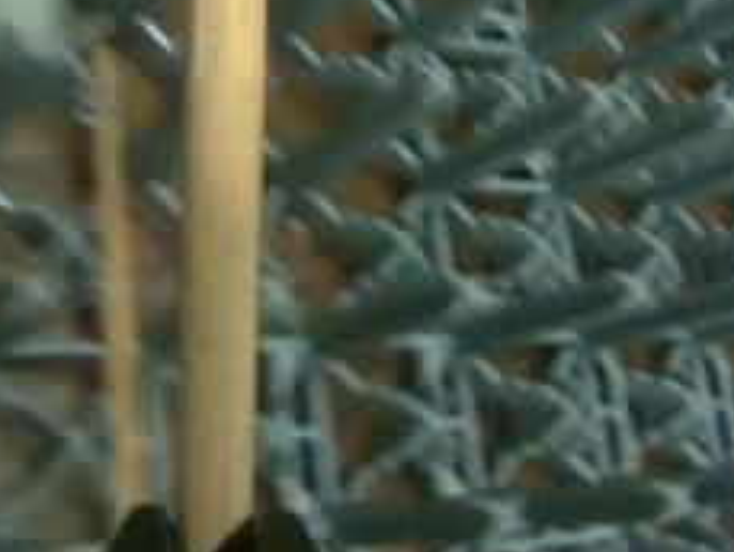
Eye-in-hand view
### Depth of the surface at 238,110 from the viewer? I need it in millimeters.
About 93 mm.

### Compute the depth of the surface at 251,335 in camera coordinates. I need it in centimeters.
It's roughly 9.7 cm from the lens.

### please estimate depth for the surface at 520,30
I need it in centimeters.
38.5 cm or so.

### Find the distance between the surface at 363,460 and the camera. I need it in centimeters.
The surface at 363,460 sits about 32.1 cm away.

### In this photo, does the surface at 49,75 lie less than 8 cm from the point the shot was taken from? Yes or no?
No.

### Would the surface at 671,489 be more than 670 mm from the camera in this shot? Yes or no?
No.

